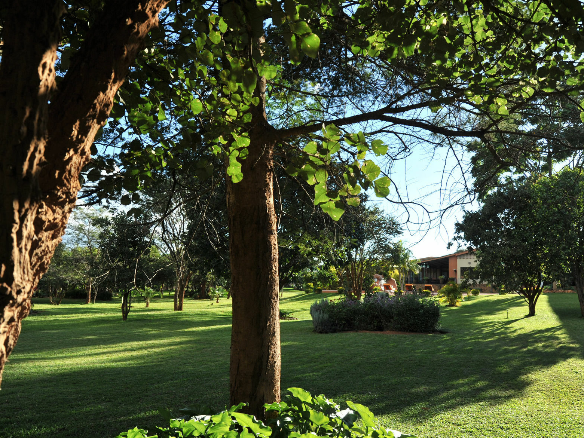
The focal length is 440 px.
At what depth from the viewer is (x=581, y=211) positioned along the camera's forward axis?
1701cm

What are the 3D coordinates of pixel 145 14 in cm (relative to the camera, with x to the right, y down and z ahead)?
(-55, -77, 166)

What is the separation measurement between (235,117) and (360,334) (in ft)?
40.3

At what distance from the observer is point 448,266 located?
5419cm

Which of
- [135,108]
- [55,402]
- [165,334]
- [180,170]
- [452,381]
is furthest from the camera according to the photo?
[165,334]

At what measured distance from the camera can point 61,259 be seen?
33.3 metres

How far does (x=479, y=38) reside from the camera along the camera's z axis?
359cm

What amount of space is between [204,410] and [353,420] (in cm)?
102

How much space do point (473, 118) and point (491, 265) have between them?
52.4 feet

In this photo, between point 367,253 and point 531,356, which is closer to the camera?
point 531,356

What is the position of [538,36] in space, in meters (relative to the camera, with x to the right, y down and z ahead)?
(1.84, -1.37, 3.20)

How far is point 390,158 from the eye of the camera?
3952 millimetres

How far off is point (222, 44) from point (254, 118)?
75 cm

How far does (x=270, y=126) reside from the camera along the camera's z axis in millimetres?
3599

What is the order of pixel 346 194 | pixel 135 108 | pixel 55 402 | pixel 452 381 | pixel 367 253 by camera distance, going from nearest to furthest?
pixel 346 194 < pixel 135 108 < pixel 55 402 < pixel 452 381 < pixel 367 253

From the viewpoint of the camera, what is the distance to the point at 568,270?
55.5 ft

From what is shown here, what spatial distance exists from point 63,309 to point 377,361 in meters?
26.2

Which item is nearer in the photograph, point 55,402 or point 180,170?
point 180,170

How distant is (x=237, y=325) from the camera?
3538mm

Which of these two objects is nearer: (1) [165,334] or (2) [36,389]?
(2) [36,389]

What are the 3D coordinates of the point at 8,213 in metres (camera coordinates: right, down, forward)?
(-0.82, -0.02, 1.30)

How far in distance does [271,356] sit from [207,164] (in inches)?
64.6

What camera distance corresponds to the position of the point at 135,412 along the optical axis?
5.90 m
